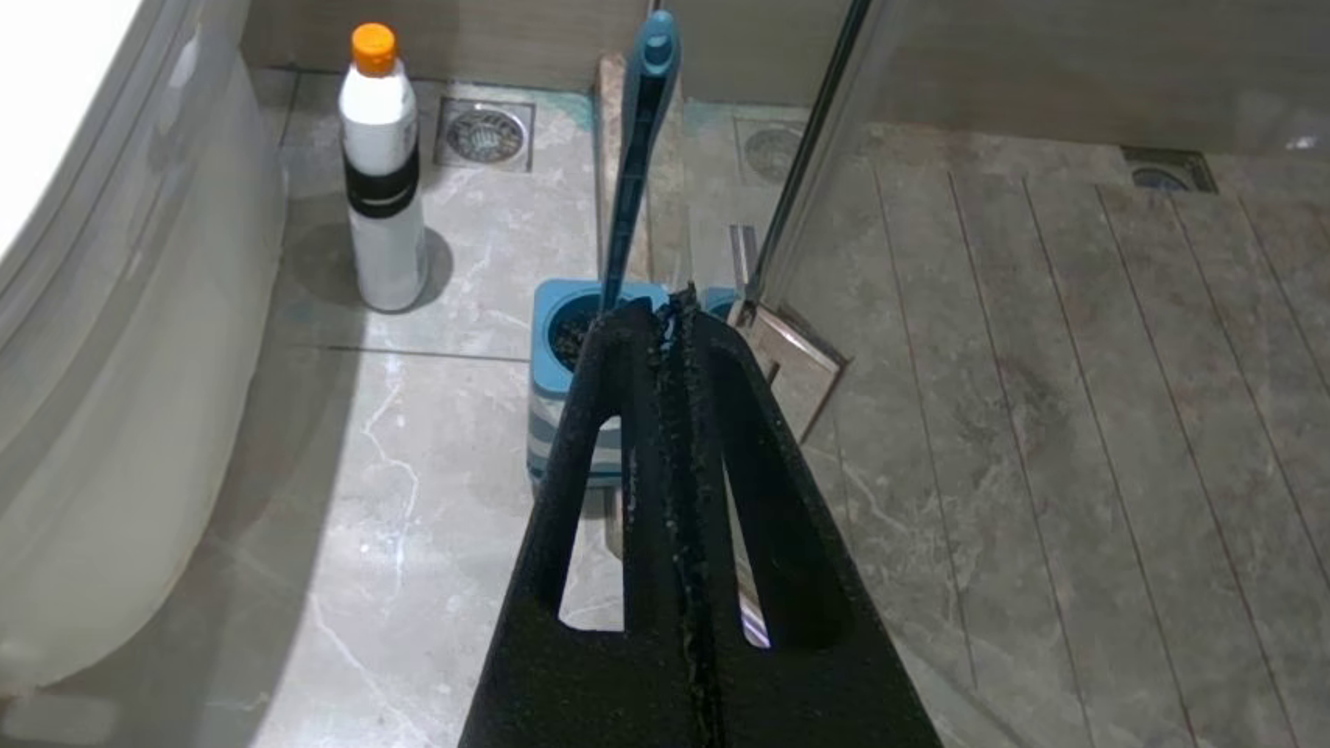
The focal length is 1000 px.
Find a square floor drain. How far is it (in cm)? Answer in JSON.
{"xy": [486, 128], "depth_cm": 102.6}
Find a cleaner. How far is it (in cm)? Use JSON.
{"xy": [376, 97], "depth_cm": 71.8}
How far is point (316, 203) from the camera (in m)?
0.948
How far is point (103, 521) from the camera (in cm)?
59.9
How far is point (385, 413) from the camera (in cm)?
83.9
